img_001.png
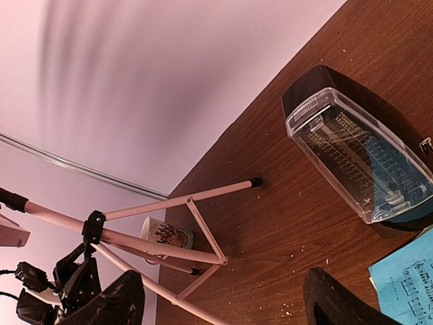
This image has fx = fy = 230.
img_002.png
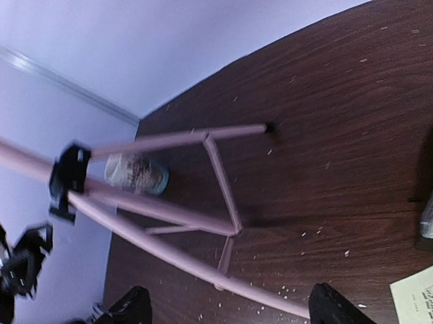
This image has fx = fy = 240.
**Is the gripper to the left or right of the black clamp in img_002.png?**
right

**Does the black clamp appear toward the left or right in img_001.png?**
left

